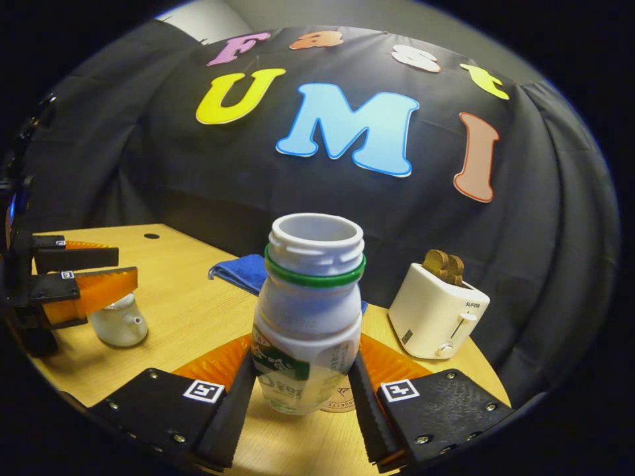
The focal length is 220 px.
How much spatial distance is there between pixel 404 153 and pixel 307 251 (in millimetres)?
532

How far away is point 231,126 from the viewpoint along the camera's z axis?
56.7cm

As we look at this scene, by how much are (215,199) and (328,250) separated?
67.1 centimetres

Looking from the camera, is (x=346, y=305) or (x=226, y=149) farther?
(x=226, y=149)

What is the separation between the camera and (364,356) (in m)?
0.097

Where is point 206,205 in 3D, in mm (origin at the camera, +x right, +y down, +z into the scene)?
(-382, -129, 643)

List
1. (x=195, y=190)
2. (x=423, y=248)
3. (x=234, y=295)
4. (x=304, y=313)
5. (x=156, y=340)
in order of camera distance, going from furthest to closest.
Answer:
(x=195, y=190) → (x=423, y=248) → (x=234, y=295) → (x=156, y=340) → (x=304, y=313)

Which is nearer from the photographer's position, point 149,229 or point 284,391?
point 284,391

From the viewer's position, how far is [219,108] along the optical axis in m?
0.563

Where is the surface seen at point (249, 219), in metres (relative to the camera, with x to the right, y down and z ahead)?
(-0.206, -0.066, 0.607)

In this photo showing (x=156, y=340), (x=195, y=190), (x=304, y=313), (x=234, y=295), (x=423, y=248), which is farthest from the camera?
(x=195, y=190)

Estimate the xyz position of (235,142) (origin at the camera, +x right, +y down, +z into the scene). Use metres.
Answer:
(-0.255, -0.352, 0.573)

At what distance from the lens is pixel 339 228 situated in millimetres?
90

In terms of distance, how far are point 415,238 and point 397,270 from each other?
0.106 meters

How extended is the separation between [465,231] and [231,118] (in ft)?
2.690

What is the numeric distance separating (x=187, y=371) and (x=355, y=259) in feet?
0.318

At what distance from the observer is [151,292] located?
11.57 inches

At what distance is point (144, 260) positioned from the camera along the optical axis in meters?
0.407

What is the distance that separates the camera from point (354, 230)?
0.082 m

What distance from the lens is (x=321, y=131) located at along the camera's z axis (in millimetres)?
508

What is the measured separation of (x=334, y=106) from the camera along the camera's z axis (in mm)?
490

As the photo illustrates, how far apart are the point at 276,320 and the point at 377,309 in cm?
50.6

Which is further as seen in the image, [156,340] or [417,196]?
[417,196]
